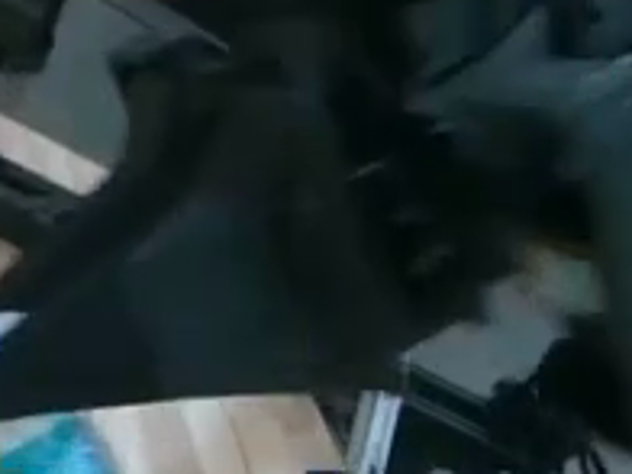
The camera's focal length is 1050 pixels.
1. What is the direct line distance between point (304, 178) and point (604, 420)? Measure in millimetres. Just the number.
62
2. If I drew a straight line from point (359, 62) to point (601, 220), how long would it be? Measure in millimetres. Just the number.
65
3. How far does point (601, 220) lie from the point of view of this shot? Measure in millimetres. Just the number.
152
